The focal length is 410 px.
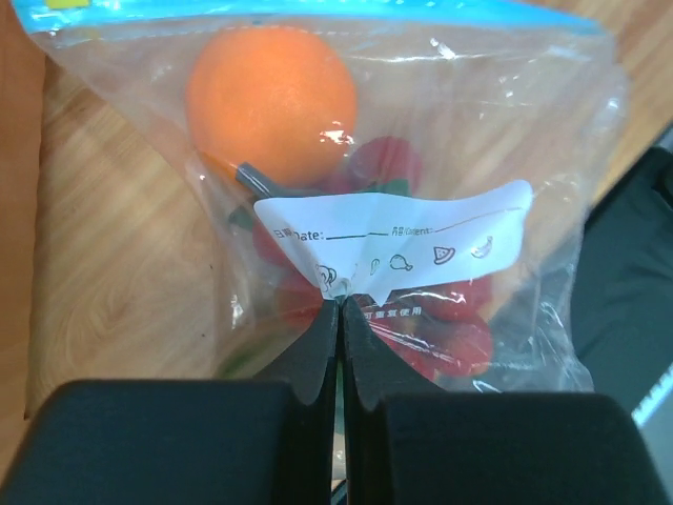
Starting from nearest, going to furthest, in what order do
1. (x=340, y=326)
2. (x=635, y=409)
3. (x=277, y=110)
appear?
(x=340, y=326) < (x=277, y=110) < (x=635, y=409)

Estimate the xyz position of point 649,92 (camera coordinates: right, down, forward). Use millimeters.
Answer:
(214, -114, 284)

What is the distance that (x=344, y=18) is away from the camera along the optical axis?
0.797ft

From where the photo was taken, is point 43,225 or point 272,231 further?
point 43,225

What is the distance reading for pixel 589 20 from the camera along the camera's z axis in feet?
0.899

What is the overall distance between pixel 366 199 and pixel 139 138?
0.542ft

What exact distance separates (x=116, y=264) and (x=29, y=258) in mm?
41

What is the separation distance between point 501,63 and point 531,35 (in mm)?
30

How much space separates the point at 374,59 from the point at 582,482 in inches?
10.05

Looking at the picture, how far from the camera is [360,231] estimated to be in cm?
13.4

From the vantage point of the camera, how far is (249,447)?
0.030m

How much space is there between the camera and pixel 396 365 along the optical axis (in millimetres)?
88

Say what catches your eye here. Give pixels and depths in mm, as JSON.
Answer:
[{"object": "food", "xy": [421, 316], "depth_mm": 162}, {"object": "orange", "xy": [271, 89], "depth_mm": 199}]

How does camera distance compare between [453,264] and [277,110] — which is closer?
[453,264]

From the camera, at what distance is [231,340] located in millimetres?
242

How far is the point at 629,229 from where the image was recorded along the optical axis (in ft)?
0.925

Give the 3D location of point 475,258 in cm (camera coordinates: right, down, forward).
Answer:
(4.9, 0.1, 15.3)

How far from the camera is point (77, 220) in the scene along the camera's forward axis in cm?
22.9
